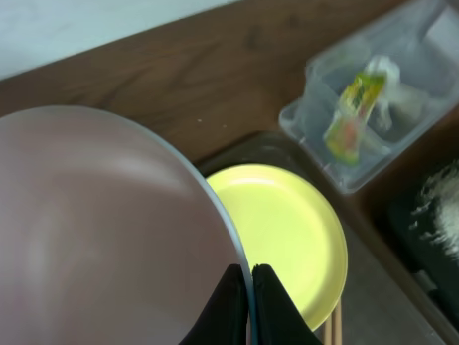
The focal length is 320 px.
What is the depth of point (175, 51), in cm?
45.8
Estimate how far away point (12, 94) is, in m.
0.391
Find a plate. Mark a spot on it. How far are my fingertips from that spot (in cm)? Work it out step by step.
Where the fingertips would meet: at (241, 281), depth ≈ 9.5 cm
Plate: at (283, 215), depth ≈ 37.2 cm
Ahead = object depth - fingertip depth = 37.2 - 9.5 = 27.7 cm
Right of the fingertips ≈ 4.5 cm
Down from the fingertips ≈ 2.2 cm
Total distance = √(ahead² + right² + down²) = √(27.7² + 4.5² + 2.2²) = 28.1 cm
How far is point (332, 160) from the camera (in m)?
0.406
